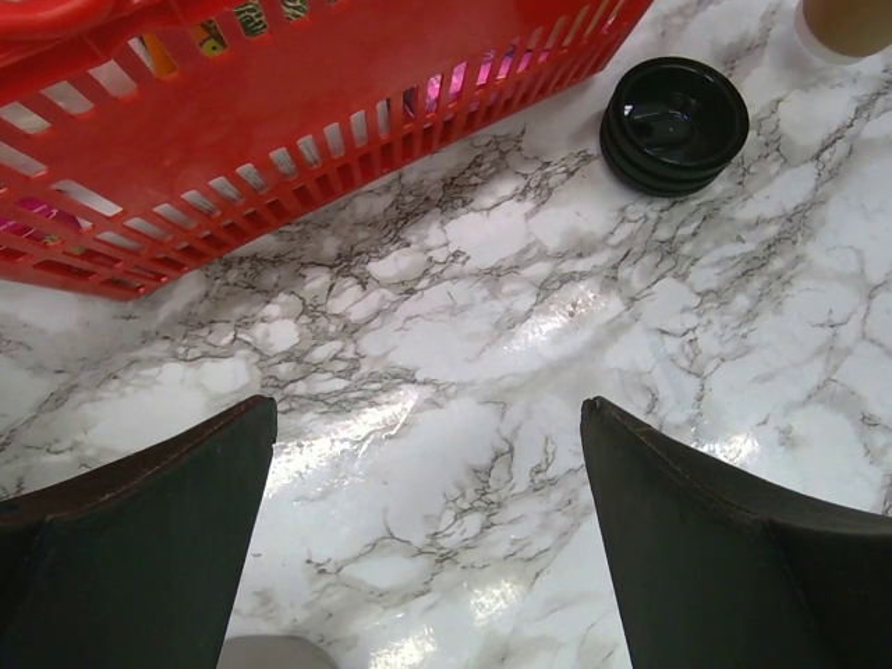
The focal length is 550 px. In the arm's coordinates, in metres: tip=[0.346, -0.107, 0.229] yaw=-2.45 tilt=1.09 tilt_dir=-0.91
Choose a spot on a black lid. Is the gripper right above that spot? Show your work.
Black lid: at (676, 119)
Going straight down, the gripper lands at: (426, 440)
Error right in the picture ~ 0.170 m
Error up in the picture ~ 0.213 m
Picture right, in the arm's axes = (cos(yaw), sin(yaw)) = (cos(-2.45), sin(-2.45)) = (-0.770, -0.638)
Picture up, in the arm's axes = (-sin(yaw), cos(yaw)) = (0.638, -0.770)
Move = error right * picture right + error up * picture up = 0.170 * (-0.770, -0.638) + 0.213 * (0.638, -0.770) = (0.005, -0.272) m
New position = tip + move = (0.346, -0.107) + (0.005, -0.272) = (0.351, -0.379) m
Length of the move = sqrt(0.005**2 + (-0.272)**2) = 0.272 m
Lined up (within 0.02 m)? 0.272 >= 0.02, so no
